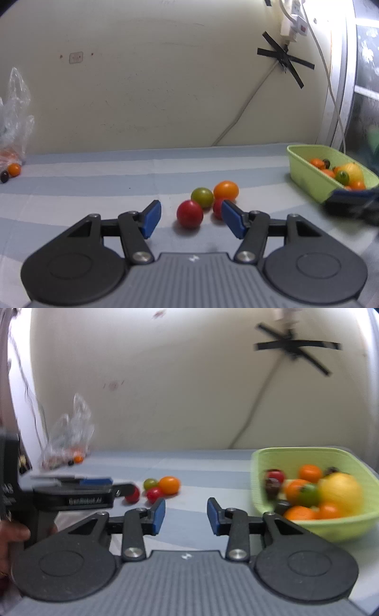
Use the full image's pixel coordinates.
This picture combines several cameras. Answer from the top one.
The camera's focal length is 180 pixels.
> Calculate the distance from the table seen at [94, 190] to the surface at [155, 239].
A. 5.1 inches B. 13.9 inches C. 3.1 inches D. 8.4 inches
A.
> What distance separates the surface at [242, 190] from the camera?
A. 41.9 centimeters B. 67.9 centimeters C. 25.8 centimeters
C.
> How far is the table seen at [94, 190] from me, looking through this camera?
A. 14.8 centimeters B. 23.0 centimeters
B.
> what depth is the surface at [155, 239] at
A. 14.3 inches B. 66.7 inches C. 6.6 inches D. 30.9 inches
C.
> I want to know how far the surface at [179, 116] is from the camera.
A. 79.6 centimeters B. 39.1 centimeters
B.
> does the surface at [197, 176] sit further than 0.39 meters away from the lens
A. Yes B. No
B.
